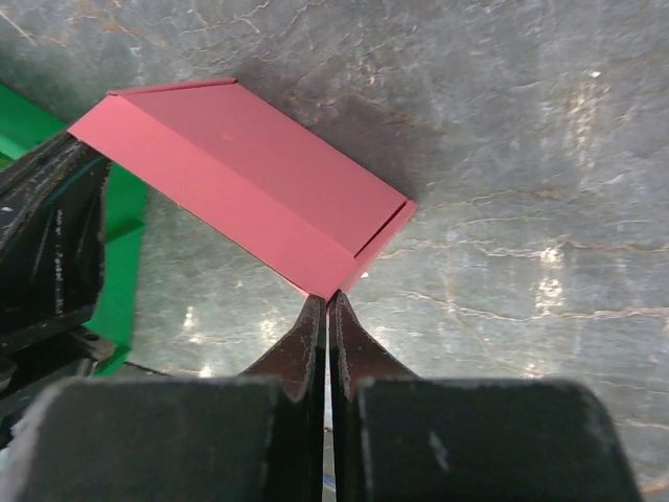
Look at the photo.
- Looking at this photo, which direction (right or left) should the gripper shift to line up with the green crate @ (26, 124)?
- left
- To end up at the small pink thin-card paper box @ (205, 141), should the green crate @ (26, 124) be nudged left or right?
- right
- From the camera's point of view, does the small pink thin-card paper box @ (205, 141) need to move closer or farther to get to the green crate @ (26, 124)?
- farther
